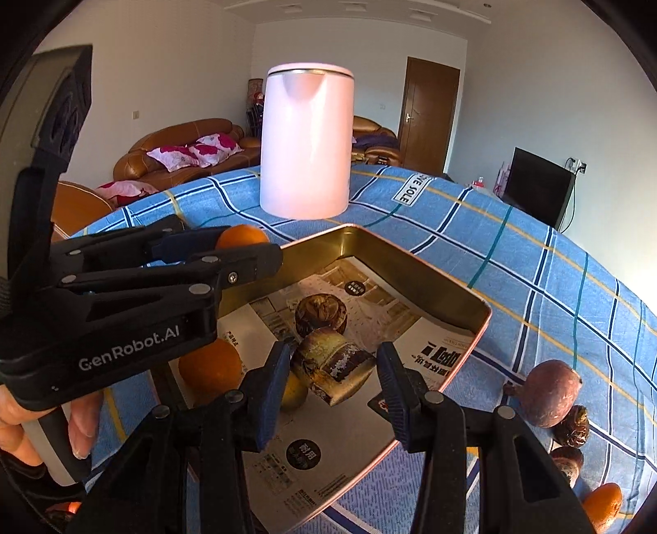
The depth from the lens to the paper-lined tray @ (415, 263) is 7.7 in.
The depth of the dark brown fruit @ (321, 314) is 6.7 in.
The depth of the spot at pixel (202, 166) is 74.3 in.
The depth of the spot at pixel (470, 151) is 106.9 in.
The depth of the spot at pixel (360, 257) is 9.6 in.
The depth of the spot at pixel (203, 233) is 5.4 in.
